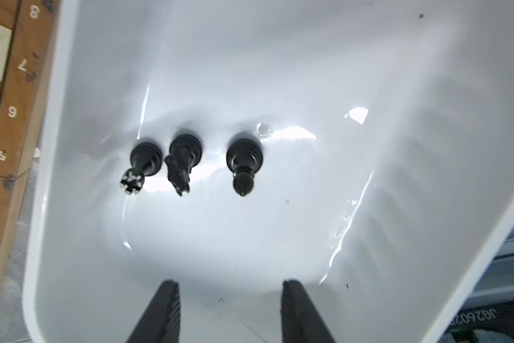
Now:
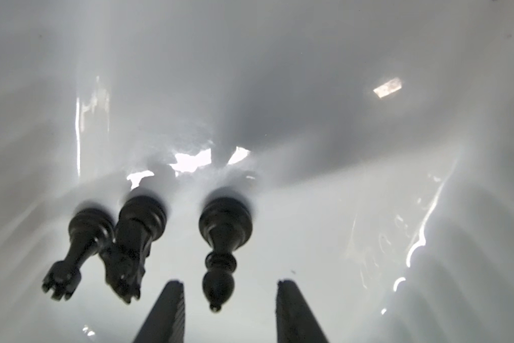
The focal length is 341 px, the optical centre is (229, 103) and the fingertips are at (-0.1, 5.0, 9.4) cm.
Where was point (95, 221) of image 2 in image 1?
[152, 150]
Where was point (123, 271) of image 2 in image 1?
[180, 172]
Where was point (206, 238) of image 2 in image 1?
[231, 164]
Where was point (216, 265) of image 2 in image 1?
[241, 172]
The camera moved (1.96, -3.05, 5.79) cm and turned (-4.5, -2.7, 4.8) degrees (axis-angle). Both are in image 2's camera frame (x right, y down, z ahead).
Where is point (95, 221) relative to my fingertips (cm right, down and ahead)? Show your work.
Match in image 1: (152, 150)
Lens distortion: small
Without the rotation = (152, 150) rotated by (4.5, 2.7, -4.8) degrees = (172, 128)
Parallax in y = 128 − 221 = -93 px
Pixels from centre = 128 − 103 = 25 px
Depth = (focal length × move down − pixels from centre × move ahead) / parallax = (341 × (-3.05) − 25 × 5.79) / (-93) = (-1040.05 − 144.75) / (-93) = -1184.8 / (-93) = 12.7 cm
Right of the camera ≈ -5.0 cm
Down from the camera ≈ 4.1 cm
Offset = (right, down, depth) − fingertips = (-5.0, 4.1, 12.7) − (-0.1, 5.0, 9.4) = (-4.9, -0.9, 3.3) cm
If I closed now, would that point be between the fingertips? no
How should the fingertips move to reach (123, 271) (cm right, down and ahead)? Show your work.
Match in image 1: (180, 172)
Lens distortion: small
Without the rotation = (180, 172) rotated by (4.5, 2.7, -4.8) degrees = (202, 147)
Parallax in y = 147 − 271 = -124 px
Pixels from centre = 147 − 103 = 44 px
Depth = (focal length × move down − pixels from centre × move ahead) / parallax = (341 × (-3.05) − 44 × 5.79) / (-124) = (-1040.05 − 254.76) / (-124) = -1294.81 / (-124) = 10.4 cm
Right of the camera ≈ -3.3 cm
Down from the camera ≈ 4.8 cm
Offset = (right, down, depth) − fingertips = (-3.3, 4.8, 10.4) − (-0.1, 5.0, 9.4) = (-3.2, -0.2, 1.0) cm
If I closed now, would that point be between the fingertips? maybe
